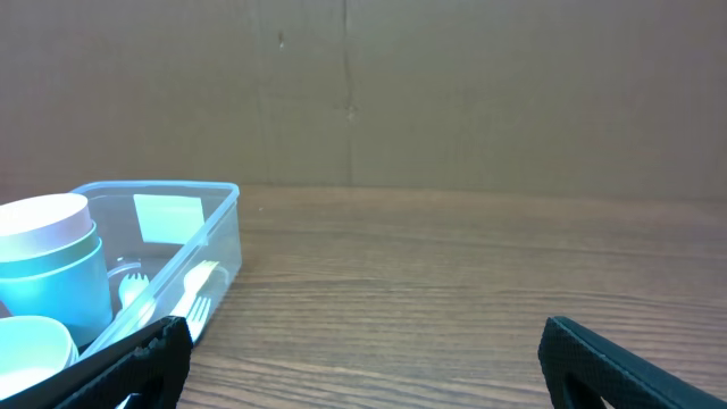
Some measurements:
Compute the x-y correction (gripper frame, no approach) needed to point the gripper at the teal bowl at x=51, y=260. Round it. 24 centimeters to the left, 8 centimeters down
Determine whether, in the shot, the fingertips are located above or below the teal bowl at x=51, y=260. below
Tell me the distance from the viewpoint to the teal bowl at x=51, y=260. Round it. 28 centimeters
